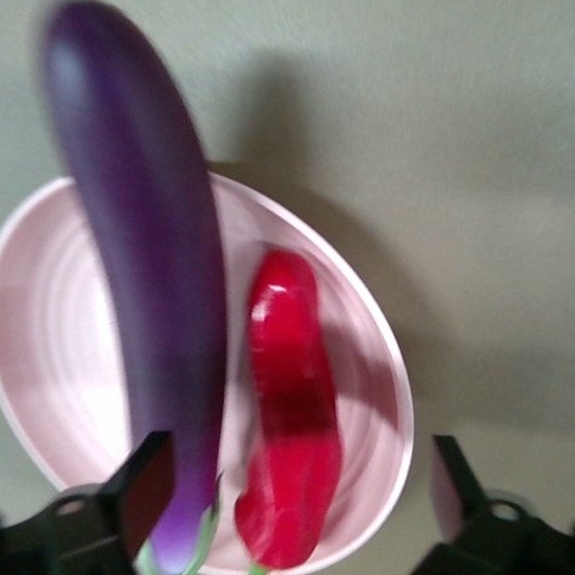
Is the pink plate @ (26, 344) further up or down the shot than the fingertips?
Up
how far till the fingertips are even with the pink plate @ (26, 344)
Approximately 2.3 inches
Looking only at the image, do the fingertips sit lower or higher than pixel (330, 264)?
Lower
